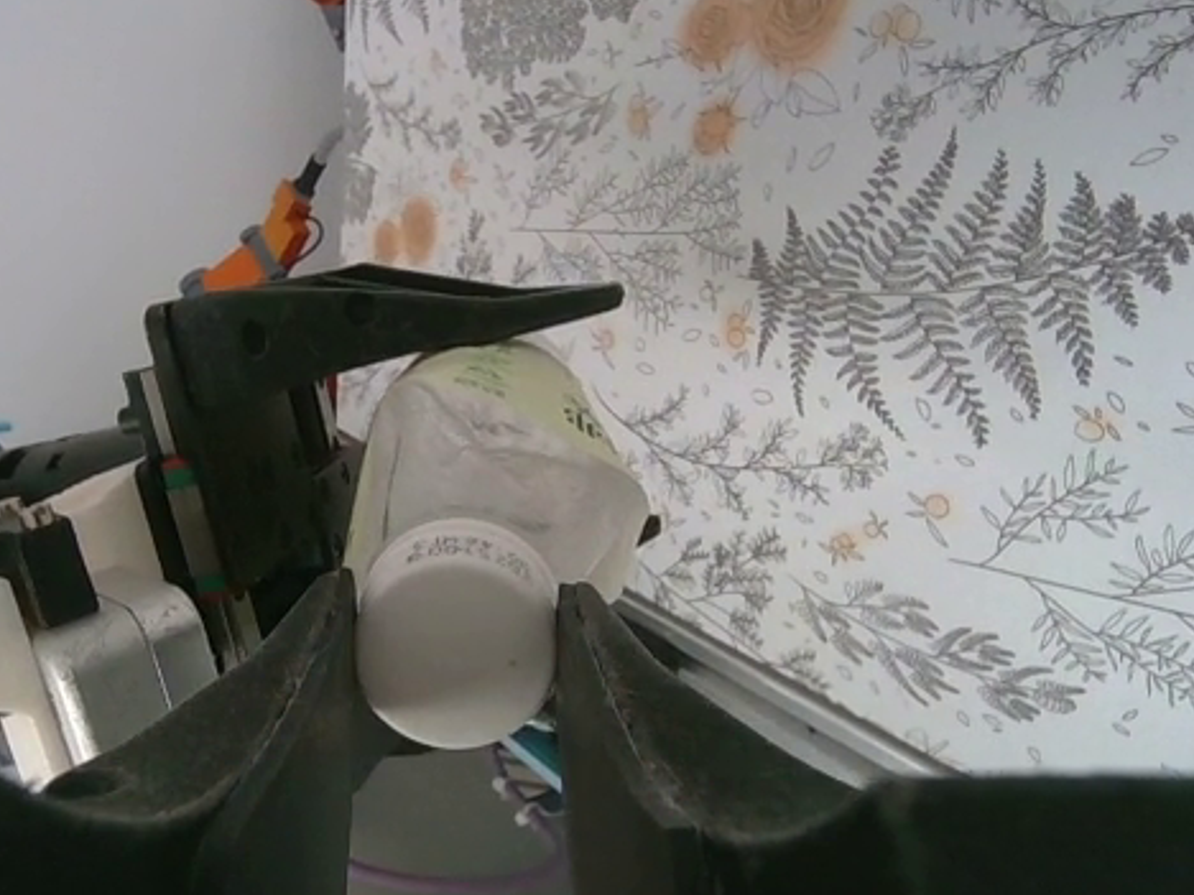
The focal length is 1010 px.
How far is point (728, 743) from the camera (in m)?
0.084
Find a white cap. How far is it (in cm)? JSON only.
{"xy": [455, 615], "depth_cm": 12.5}
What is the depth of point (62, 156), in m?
0.635
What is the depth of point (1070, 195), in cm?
29.5
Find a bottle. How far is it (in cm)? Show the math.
Location: (501, 498)
Opposite edges: (353, 515), (625, 575)
Apparent span = sqrt((625 - 353)^2 + (575 - 515)^2) = 279 px
Actual span ≈ 4.9 cm
Distance from the camera = focal length * actual span / apparent span = 1010 * 4.9 / 279 = 17.7 cm
